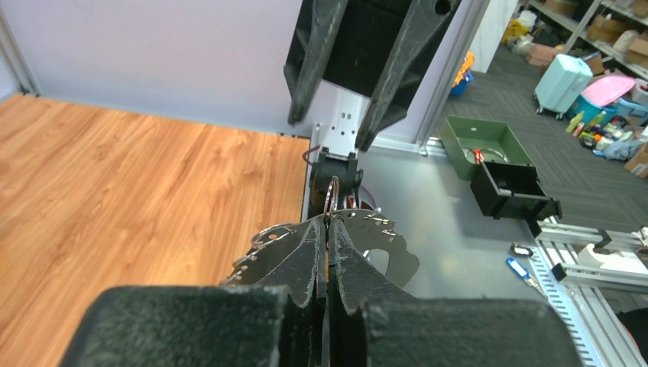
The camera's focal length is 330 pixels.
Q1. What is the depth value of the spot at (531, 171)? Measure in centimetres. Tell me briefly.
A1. About 77.9 centimetres.

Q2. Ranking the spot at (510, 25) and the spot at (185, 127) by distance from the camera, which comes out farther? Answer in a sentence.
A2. I'd go with the spot at (510, 25).

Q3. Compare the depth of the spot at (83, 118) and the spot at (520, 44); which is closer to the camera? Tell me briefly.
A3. The spot at (83, 118), it seems.

